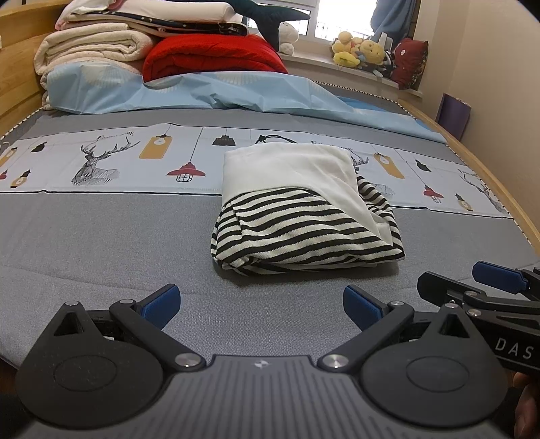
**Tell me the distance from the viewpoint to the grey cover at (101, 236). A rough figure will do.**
Roughly 34 cm.

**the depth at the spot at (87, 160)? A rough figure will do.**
I'd estimate 49 cm.

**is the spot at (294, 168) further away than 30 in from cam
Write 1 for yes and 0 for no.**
0

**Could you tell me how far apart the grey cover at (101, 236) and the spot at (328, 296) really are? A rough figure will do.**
Estimated: 36 cm.

